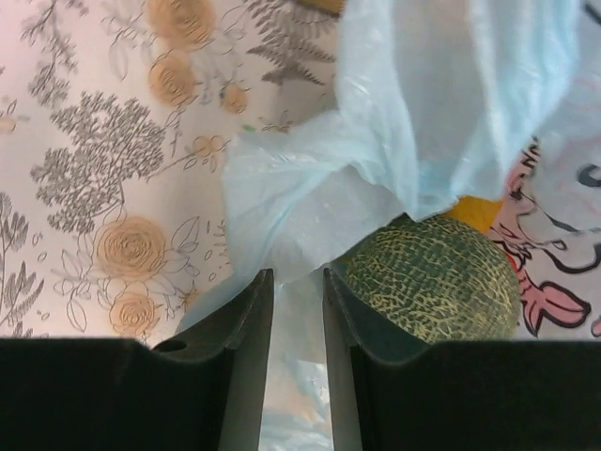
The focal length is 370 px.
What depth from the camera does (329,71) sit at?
0.900 ft

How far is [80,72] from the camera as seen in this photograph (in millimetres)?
202

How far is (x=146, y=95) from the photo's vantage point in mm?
219

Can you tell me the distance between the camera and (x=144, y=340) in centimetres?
23.5

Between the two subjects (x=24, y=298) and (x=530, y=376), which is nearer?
(x=530, y=376)

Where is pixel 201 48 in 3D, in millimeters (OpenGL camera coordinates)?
(-62, 114, -230)

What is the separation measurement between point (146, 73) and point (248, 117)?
0.219 feet

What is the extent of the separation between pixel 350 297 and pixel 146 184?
0.543 ft

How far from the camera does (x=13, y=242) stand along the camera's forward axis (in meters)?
0.197

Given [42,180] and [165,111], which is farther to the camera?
[165,111]

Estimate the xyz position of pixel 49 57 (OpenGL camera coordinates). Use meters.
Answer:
(-0.135, 0.092, -0.195)

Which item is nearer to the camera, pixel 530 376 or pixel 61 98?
pixel 530 376

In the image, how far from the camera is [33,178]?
198 millimetres

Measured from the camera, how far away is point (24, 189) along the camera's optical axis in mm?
197

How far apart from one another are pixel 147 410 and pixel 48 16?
0.769 ft

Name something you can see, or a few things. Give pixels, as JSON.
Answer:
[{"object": "bag", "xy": [376, 169]}]

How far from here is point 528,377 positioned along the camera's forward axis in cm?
3.2

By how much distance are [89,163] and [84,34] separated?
0.070 m
